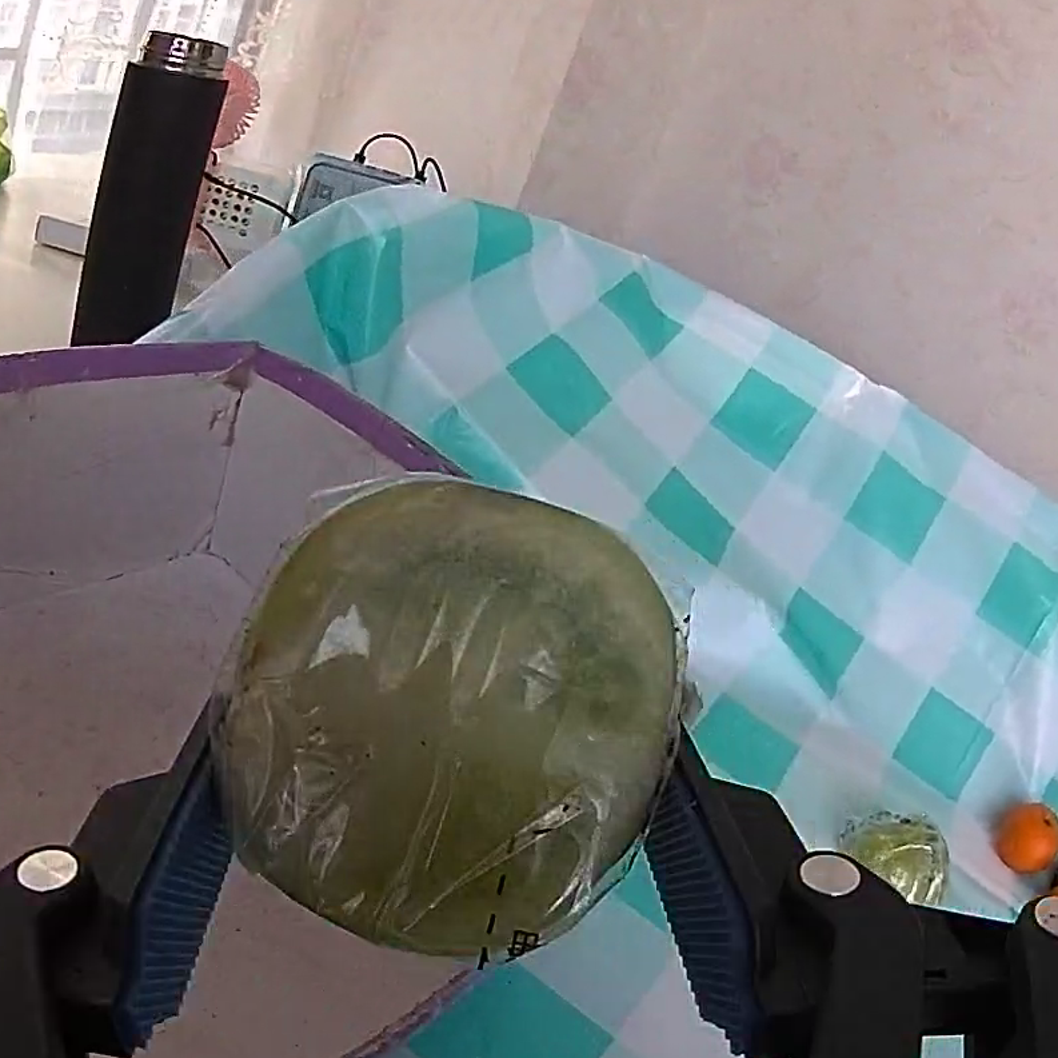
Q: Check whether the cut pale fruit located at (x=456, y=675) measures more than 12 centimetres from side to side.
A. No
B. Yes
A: A
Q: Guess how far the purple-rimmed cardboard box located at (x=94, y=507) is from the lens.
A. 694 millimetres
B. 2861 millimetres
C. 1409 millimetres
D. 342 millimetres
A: D
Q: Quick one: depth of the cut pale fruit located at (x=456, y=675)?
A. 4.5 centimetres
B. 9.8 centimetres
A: B
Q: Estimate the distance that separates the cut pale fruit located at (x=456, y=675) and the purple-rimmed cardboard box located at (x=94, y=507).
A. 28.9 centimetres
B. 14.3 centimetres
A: A
